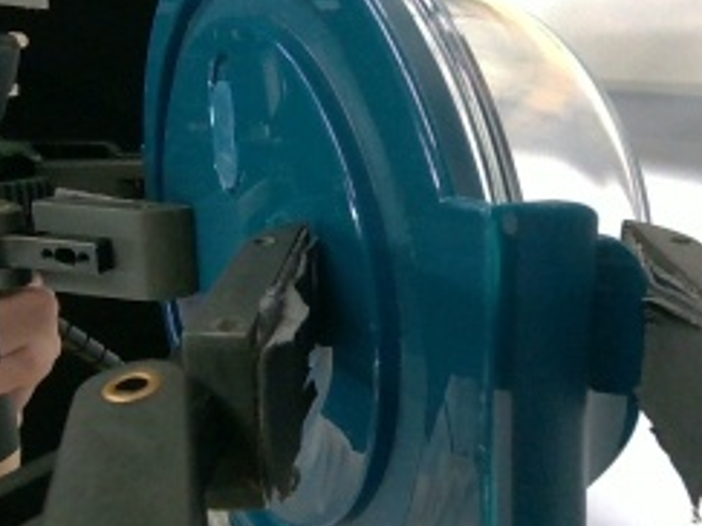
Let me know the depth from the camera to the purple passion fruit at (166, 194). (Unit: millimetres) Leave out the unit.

can't see any purple passion fruit

